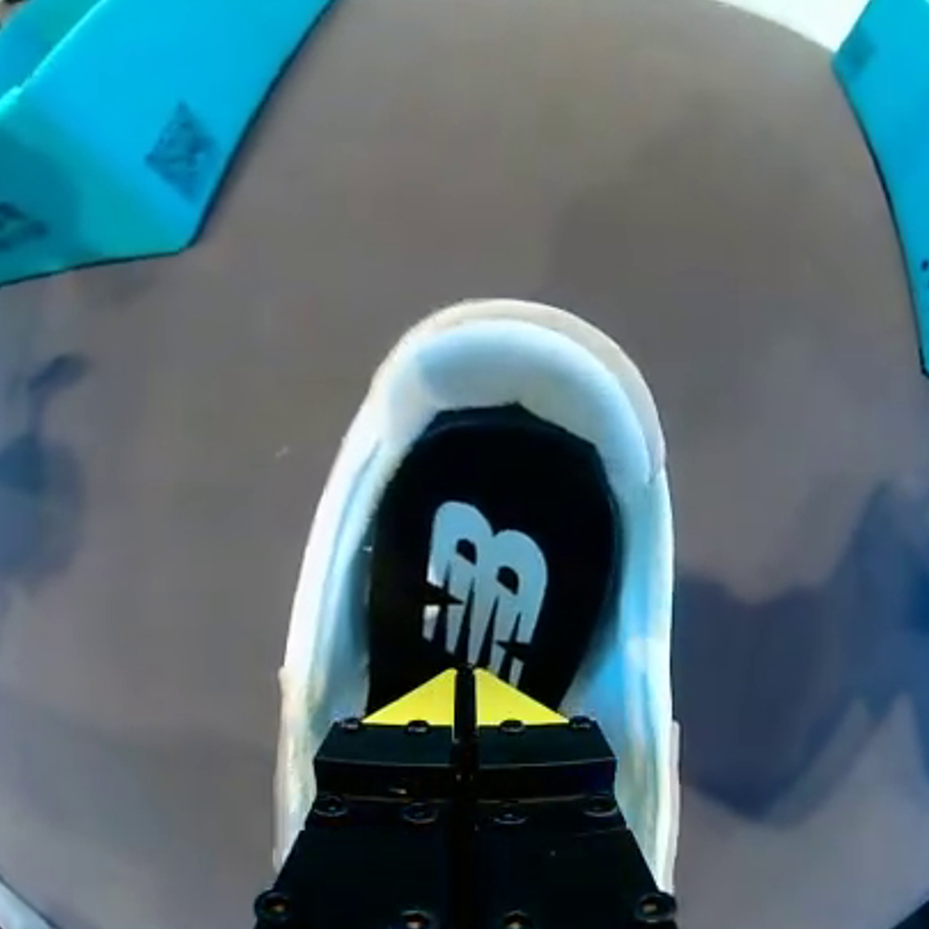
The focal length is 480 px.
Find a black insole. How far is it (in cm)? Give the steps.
Position in the image: (494, 556)
Edges: (372, 558), (615, 558)
Apparent span = 615 - 372 = 243 px
Real span: about 5.4 cm
Depth = focal length * real span / apparent span = 480 * 5.4 / 243 = 10.7 cm
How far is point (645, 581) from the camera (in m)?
0.093
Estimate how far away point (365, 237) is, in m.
0.194
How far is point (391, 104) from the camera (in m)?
0.198
